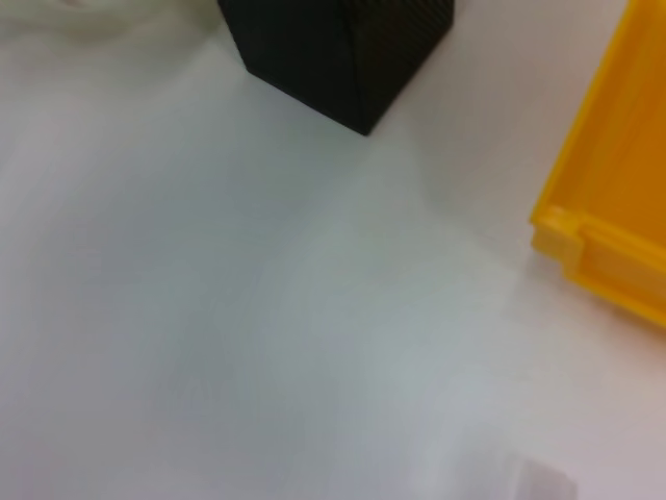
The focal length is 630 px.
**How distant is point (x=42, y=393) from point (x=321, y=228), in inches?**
5.1

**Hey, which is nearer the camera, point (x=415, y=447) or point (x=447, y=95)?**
point (x=415, y=447)

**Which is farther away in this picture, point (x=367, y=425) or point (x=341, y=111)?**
point (x=341, y=111)

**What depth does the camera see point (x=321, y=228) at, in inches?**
10.3

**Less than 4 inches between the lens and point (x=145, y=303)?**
No.

